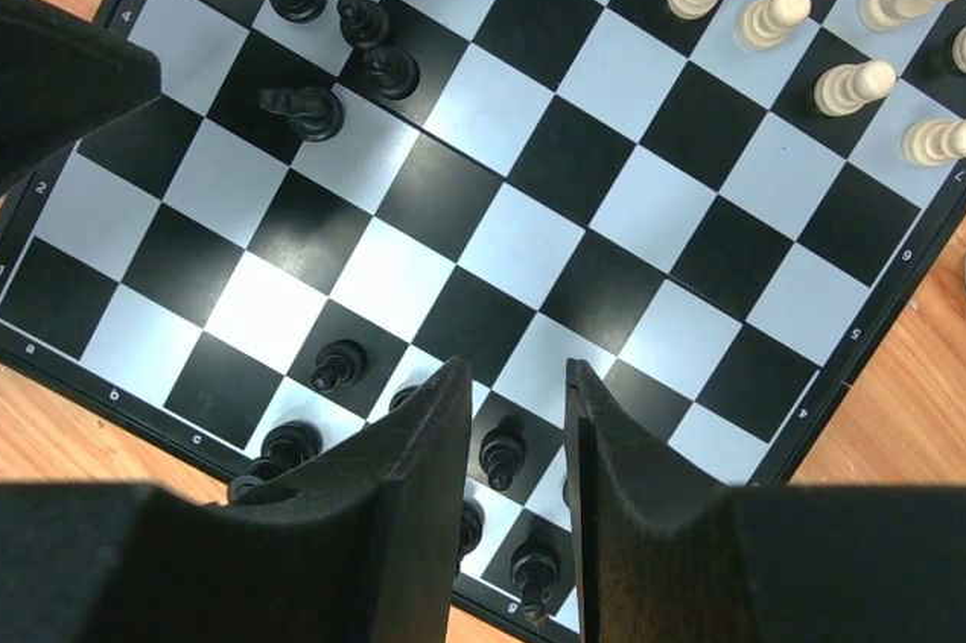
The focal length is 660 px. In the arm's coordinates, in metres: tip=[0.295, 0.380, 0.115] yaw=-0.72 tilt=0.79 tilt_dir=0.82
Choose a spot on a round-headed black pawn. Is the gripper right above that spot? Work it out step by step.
Round-headed black pawn: at (362, 19)
Where the gripper would land: (518, 330)
Offset right in the picture ≈ -0.045 m
Offset up in the picture ≈ 0.095 m
Picture right, in the arm's axes = (cos(yaw), sin(yaw)) = (cos(-0.72), sin(-0.72)) = (0.752, -0.659)
Picture up, in the arm's axes = (-sin(yaw), cos(yaw)) = (0.659, 0.752)
Move = offset right × picture right + offset up × picture up = -0.045 × (0.752, -0.659) + 0.095 × (0.659, 0.752) = (0.029, 0.101) m
Goal = tip + move = (0.295, 0.380) + (0.029, 0.101) = (0.324, 0.481) m
Distance to move = √(0.029² + 0.101²) = 0.105 m
Lined up (within 0.02 m)? 0.105 ≥ 0.02, so no
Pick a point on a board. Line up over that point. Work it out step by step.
Board: at (609, 205)
Where the gripper would land: (518, 330)
Offset right in the picture ≈ 0.030 m
Offset up in the picture ≈ 0.041 m
Picture right, in the arm's axes = (cos(yaw), sin(yaw)) = (cos(-0.72), sin(-0.72)) = (0.752, -0.659)
Picture up, in the arm's axes = (-sin(yaw), cos(yaw)) = (0.659, 0.752)
Move = offset right × picture right + offset up × picture up = 0.030 × (0.752, -0.659) + 0.041 × (0.659, 0.752) = (0.050, 0.011) m
Goal = tip + move = (0.295, 0.380) + (0.050, 0.011) = (0.345, 0.391) m
Distance to move = √(0.050² + 0.011²) = 0.051 m
Lined up before moving (within 0.02 m)? 0.051 ≥ 0.02, so no
